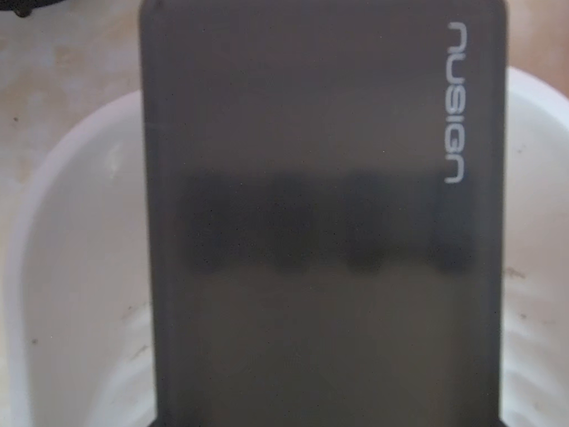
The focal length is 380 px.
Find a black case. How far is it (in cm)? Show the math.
Pixel: (324, 91)
Opposite edges: (152, 269), (501, 269)
Size in pixels = 501 - 152 = 349 px
Physical size ≈ 6.7 cm
Distance = focal length × physical size / size in pixels = 380 × 6.7 / 349 = 7.3 cm
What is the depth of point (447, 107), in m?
0.071
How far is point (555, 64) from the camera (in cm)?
16.0
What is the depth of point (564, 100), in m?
0.094
